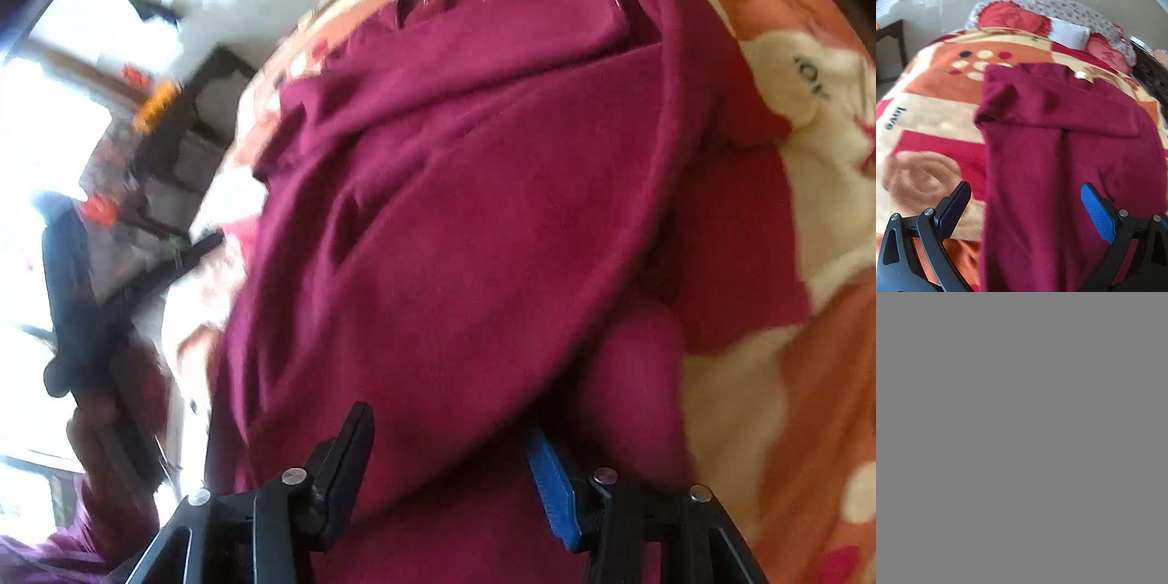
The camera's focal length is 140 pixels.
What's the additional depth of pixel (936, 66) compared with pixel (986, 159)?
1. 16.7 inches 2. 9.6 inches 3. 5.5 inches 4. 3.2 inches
4
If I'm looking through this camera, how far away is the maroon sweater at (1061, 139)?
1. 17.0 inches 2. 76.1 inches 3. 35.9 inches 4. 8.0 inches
4
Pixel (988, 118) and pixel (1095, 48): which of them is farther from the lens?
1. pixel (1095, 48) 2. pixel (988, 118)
1
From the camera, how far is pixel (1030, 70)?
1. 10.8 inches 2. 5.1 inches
1
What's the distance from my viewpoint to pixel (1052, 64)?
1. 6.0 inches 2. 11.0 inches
2
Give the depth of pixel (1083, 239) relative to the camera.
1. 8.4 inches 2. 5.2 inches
2
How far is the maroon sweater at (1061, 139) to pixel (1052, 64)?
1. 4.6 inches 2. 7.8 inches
2
